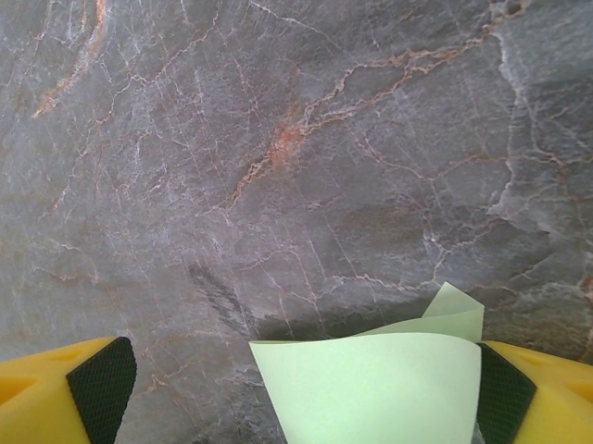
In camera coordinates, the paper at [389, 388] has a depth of 10 centimeters.
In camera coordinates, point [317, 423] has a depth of 12 centimeters.
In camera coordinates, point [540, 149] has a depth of 8 centimeters.
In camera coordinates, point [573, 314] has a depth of 8 centimeters.
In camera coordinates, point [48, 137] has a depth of 21 centimeters.
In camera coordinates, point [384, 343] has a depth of 10 centimeters.
